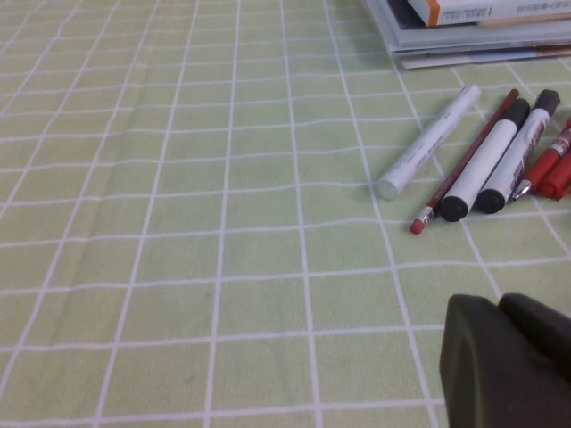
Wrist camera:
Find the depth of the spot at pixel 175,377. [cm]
~25.3 cm
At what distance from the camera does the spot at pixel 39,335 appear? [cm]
~27.7 cm
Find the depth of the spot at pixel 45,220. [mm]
~346 mm
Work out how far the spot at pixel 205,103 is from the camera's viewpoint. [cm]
~44.9 cm
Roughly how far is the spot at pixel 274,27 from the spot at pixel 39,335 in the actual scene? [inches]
~15.9 in
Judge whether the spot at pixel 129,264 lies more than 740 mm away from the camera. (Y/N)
N
